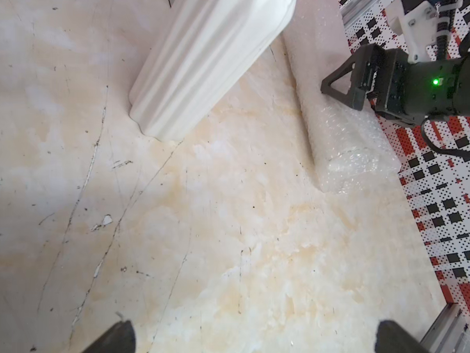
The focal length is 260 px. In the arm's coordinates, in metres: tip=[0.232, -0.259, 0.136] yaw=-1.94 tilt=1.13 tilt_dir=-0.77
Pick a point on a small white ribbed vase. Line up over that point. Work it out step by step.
Small white ribbed vase: at (232, 10)
Spot straight below the gripper: (137, 340)
Gap right in the picture ≈ -0.027 m, ignoring height (the point only appears right of the landing spot because of the viewpoint)
Gap up in the picture ≈ 0.144 m
Picture right, in the arm's axes = (cos(yaw), sin(yaw)) = (cos(-1.94), sin(-1.94)) = (-0.361, -0.933)
Picture up, in the arm's axes = (-sin(yaw), cos(yaw)) = (0.933, -0.361)
Move = gap right × picture right + gap up × picture up = -0.027 × (-0.361, -0.933) + 0.144 × (0.933, -0.361) = (0.144, -0.027) m
New position = tip + move = (0.232, -0.259) + (0.144, -0.027) = (0.376, -0.286) m
Distance to move = √(0.144² + (-0.027)²) = 0.147 m
Lined up before the move (within 0.02 m)? 0.147 ≥ 0.02, so no
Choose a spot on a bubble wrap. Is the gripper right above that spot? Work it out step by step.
Bubble wrap: at (355, 157)
Spot straight below the gripper: (137, 340)
Gap right in the picture ≈ 0.211 m
Gap up in the picture ≈ 0.197 m
Picture right, in the arm's axes = (cos(yaw), sin(yaw)) = (cos(-1.94), sin(-1.94)) = (-0.361, -0.933)
Picture up, in the arm's axes = (-sin(yaw), cos(yaw)) = (0.933, -0.361)
Move = gap right × picture right + gap up × picture up = 0.211 × (-0.361, -0.933) + 0.197 × (0.933, -0.361) = (0.108, -0.268) m
New position = tip + move = (0.232, -0.259) + (0.108, -0.268) = (0.340, -0.527) m
Distance to move = √(0.108² + (-0.268)²) = 0.289 m
Lined up (within 0.02 m)? 0.289 ≥ 0.02, so no
